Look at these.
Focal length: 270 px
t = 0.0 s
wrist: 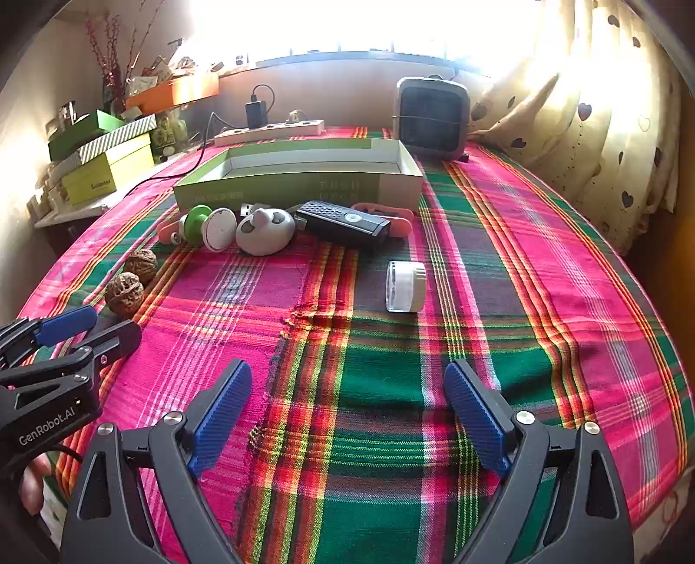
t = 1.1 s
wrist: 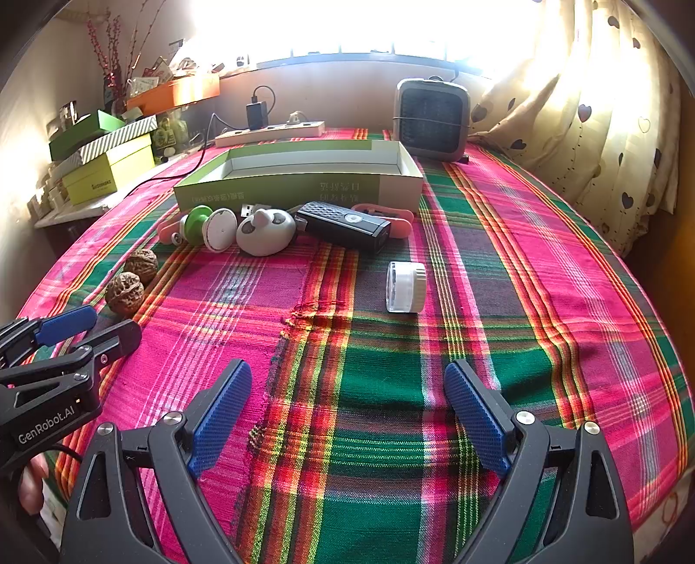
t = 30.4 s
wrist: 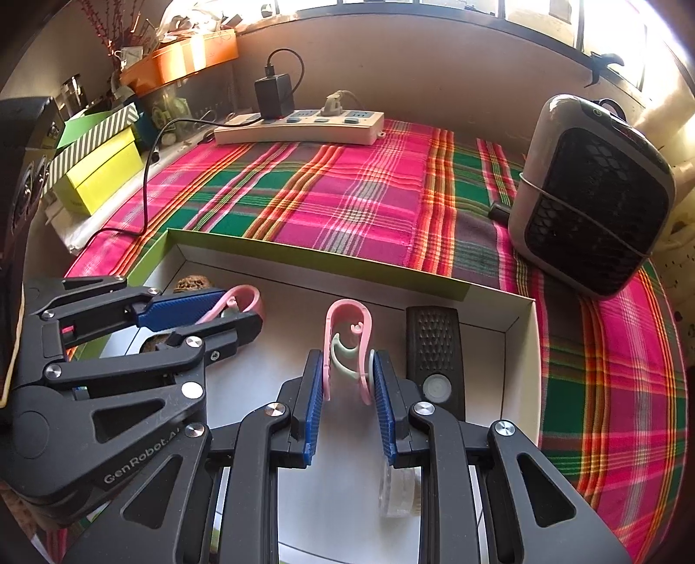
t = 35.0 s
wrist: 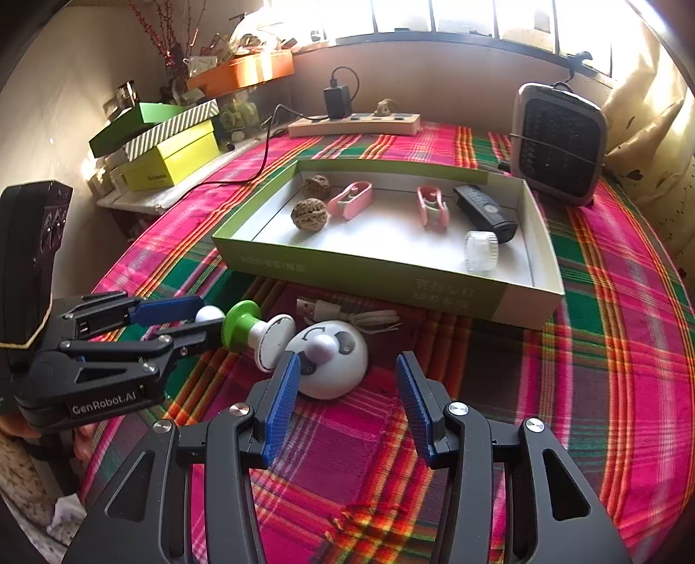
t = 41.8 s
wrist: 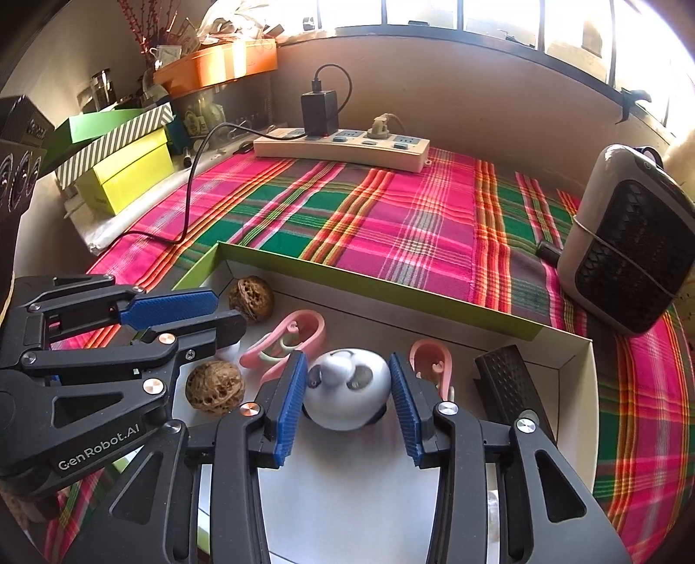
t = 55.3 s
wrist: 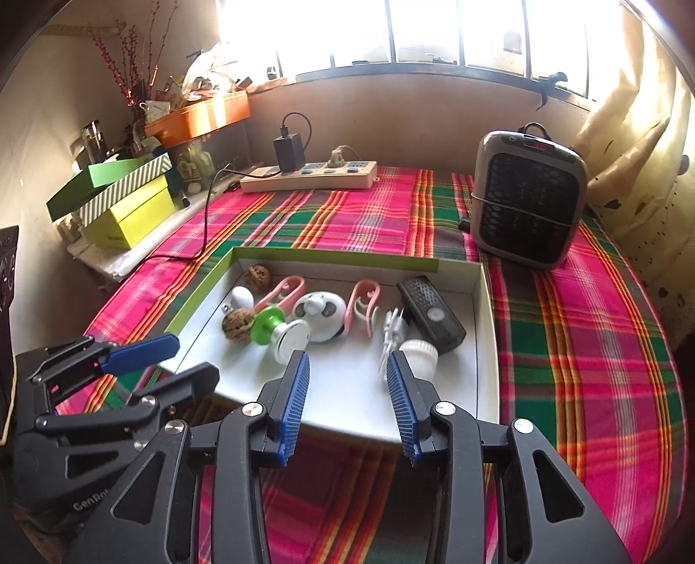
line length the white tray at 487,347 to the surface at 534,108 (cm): 49.6
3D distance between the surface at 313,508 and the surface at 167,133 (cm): 71.3
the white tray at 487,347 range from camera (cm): 15.8
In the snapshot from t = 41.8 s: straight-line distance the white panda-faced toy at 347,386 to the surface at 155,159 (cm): 47.8
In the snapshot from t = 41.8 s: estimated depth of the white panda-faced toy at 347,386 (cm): 10.3
